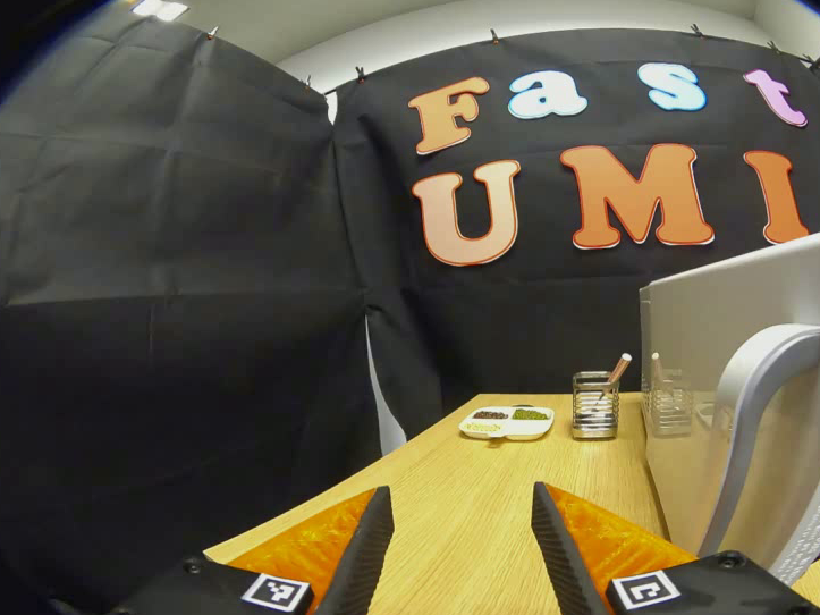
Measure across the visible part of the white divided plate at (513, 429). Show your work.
True span ≈ 16.3 cm
Opposite edges: (461, 423), (552, 423)
Apparent span = 552 - 461 = 91 px
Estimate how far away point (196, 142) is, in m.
0.57
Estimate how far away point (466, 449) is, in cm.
52.7
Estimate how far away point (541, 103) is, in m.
0.83
